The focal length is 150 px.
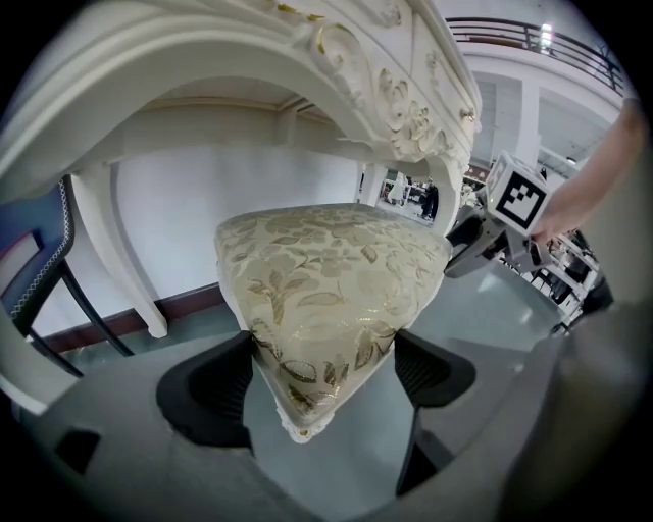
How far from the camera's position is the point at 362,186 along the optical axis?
678 millimetres

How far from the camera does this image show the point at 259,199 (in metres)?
0.450

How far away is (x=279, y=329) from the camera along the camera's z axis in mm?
90

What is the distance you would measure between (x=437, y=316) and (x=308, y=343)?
0.807m

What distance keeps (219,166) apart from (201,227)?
17.9cm

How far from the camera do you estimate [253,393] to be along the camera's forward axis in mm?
299

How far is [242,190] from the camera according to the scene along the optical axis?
398 millimetres

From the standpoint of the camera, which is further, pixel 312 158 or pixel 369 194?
pixel 369 194

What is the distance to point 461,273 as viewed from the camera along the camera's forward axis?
0.186m

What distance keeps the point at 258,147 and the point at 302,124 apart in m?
0.140

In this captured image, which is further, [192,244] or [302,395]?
[192,244]

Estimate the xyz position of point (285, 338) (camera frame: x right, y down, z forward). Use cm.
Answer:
(-2.5, 5.0, 8.6)

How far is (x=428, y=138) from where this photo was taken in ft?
0.465

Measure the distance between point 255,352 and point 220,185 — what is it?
44.1cm

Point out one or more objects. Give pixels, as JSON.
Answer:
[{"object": "stool", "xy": [328, 275]}]

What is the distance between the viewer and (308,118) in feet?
1.110

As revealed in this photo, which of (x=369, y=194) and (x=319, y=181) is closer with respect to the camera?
(x=319, y=181)

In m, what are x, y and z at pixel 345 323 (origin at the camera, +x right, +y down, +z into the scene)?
(0.013, 0.043, 0.095)
